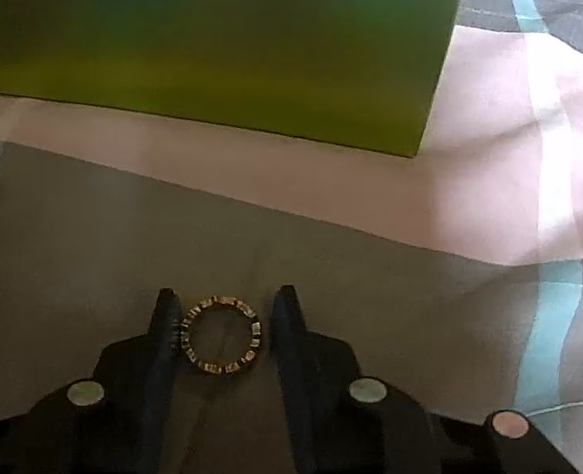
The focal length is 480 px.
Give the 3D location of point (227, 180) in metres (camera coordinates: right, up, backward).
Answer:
(-0.020, 0.018, -0.150)

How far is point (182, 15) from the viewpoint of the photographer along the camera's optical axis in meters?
0.123

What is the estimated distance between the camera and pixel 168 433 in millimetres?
110

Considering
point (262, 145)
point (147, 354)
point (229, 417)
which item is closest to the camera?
point (147, 354)

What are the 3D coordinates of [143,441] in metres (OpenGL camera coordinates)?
(-0.023, -0.034, -0.070)

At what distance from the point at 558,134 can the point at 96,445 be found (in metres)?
0.185

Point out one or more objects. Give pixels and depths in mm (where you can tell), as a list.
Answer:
- box [157,42]: 133 mm
- studded ring [224,334]

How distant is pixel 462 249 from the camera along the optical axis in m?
0.139

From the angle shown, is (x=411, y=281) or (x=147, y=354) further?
(x=411, y=281)

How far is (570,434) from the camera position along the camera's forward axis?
0.109 m

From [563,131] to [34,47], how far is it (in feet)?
0.676

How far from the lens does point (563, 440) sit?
0.108 m

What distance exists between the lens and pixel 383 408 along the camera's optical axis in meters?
0.078

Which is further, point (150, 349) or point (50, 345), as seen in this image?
point (50, 345)

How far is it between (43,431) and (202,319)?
64 millimetres

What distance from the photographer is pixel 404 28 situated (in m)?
0.115

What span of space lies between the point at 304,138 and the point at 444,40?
0.197ft

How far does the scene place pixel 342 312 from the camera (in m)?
0.128
